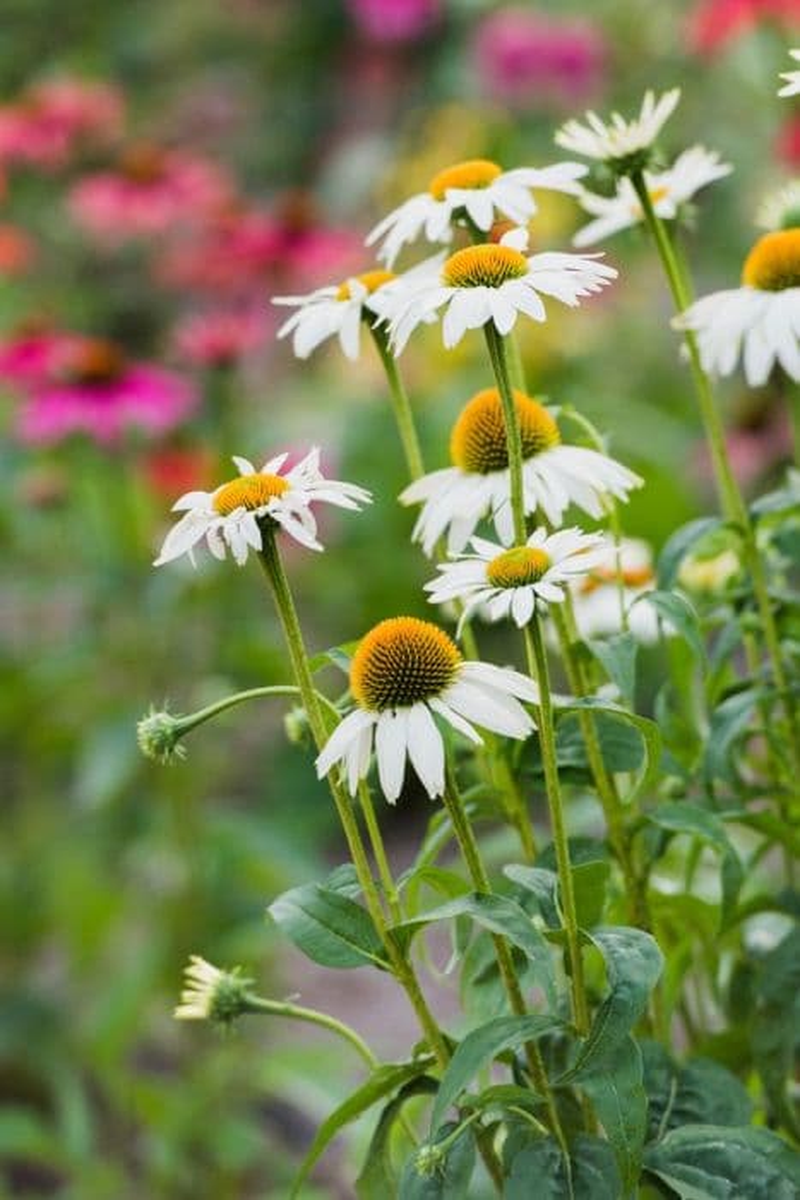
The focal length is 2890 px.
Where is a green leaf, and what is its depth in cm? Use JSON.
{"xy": [494, 923], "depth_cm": 79.8}
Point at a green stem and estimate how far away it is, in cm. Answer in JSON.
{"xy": [341, 798], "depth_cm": 82.0}
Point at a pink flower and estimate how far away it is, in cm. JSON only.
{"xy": [101, 396], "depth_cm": 151.9}
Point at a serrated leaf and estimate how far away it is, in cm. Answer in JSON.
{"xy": [487, 1053], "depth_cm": 79.5}
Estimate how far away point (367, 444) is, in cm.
213.3
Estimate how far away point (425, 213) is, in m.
0.90
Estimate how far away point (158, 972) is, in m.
1.49
